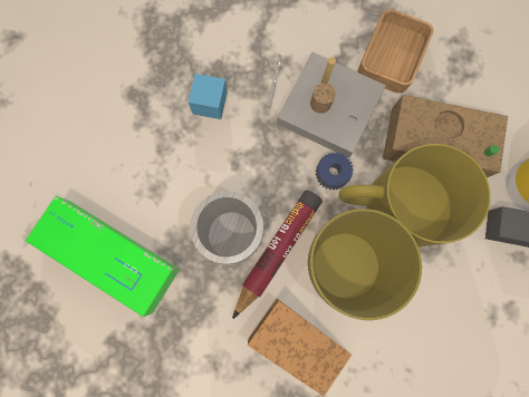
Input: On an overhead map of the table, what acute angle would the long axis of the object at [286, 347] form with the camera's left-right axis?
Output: About 36°.
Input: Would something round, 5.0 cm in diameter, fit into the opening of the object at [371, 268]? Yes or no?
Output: Yes.
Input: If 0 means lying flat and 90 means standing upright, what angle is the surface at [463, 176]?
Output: About 89°.
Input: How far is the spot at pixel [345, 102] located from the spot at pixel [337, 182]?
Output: About 7.4 cm.
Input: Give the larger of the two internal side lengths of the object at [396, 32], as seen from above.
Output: About 6.2 cm.
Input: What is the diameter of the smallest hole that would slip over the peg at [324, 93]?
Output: About 1.9 cm.
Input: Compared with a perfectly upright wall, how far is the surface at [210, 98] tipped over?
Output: About 90°.
